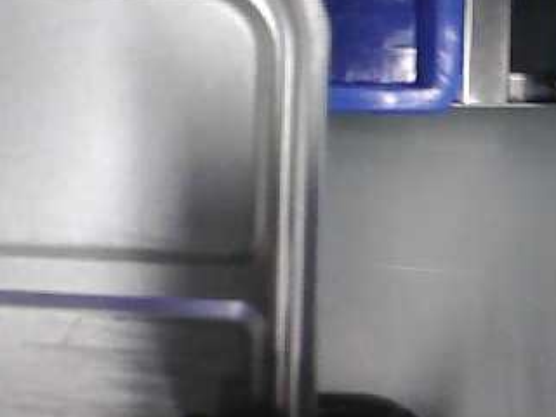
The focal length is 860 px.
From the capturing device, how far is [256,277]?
0.417ft

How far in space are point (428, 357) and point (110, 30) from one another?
0.83 m

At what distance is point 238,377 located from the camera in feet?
0.42

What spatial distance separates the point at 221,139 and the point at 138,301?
0.091 ft

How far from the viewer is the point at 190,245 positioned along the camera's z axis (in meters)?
0.13

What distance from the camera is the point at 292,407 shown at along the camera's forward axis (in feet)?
0.40

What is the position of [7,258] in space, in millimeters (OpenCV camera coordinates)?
(-41, 8, 131)

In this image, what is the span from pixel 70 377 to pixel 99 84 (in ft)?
0.15

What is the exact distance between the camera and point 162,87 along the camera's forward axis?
0.13 metres

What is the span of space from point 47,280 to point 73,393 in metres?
0.02

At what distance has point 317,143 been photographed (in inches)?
4.83

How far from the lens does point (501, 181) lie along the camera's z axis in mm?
895

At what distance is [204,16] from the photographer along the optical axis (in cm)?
12.4

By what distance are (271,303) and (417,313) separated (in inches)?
31.64

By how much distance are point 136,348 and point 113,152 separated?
0.03m

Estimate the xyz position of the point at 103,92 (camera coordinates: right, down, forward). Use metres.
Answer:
(-0.025, -0.017, 0.127)

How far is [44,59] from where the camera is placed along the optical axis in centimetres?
12.7

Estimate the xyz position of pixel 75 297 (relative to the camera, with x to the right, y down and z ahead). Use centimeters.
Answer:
(-3.1, 1.4, 13.1)
